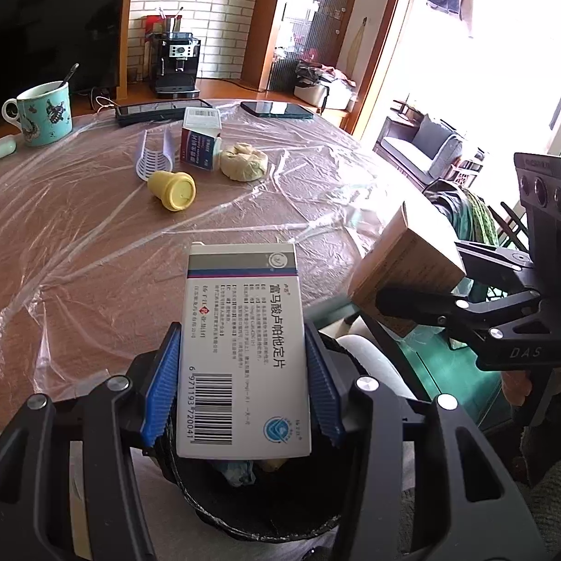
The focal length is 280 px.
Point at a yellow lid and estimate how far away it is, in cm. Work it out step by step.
Position in the image: (178, 196)
Opposite edges: (170, 210), (189, 175)
Size in pixels = sqrt((189 - 170)^2 + (210 - 175)^2) = 40 px
Real size ≈ 3.6 cm
Depth = focal length * real size / size in pixels = 280 * 3.6 / 40 = 25.2 cm
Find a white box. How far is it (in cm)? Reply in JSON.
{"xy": [242, 389], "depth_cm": 9.6}
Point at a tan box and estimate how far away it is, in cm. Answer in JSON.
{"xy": [416, 252], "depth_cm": 12.1}
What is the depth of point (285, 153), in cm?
37.3
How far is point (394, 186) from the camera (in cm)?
37.7
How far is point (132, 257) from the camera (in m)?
0.21
